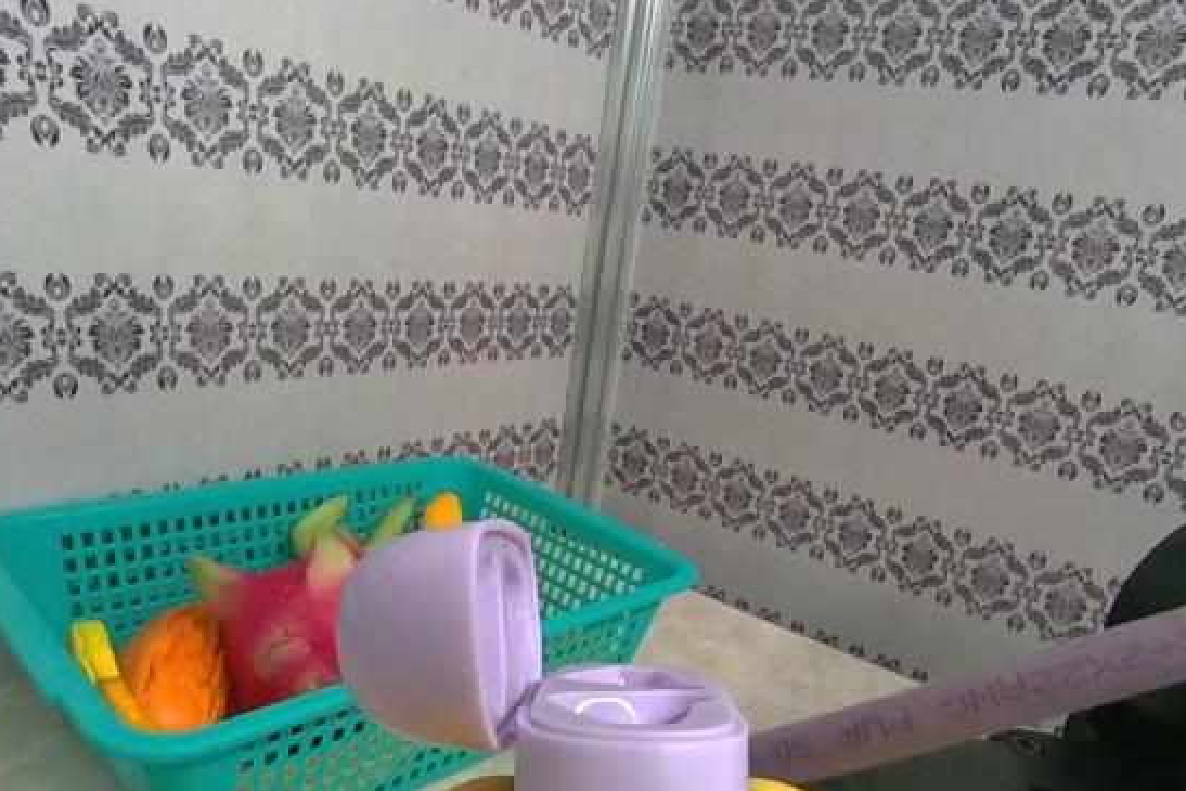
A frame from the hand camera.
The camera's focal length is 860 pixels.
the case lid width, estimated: 0.021 m.
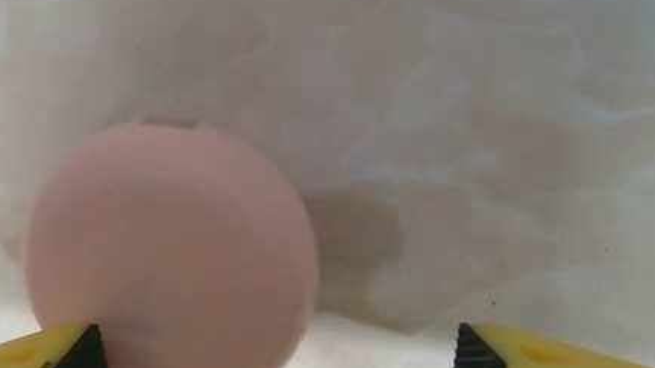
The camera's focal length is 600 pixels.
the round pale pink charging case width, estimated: 0.047 m.
